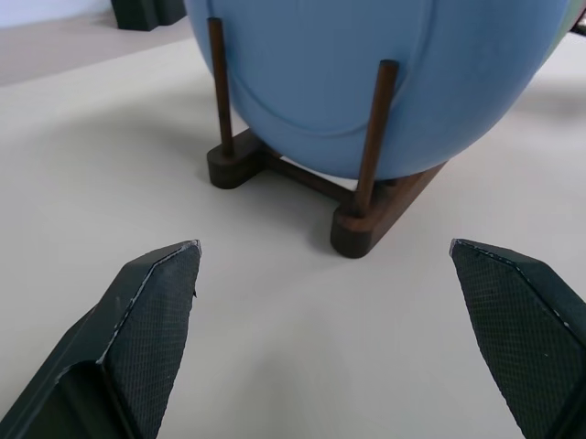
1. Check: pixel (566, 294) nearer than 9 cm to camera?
yes
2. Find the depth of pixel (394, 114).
15.6 cm
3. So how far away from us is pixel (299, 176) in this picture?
23.2 cm
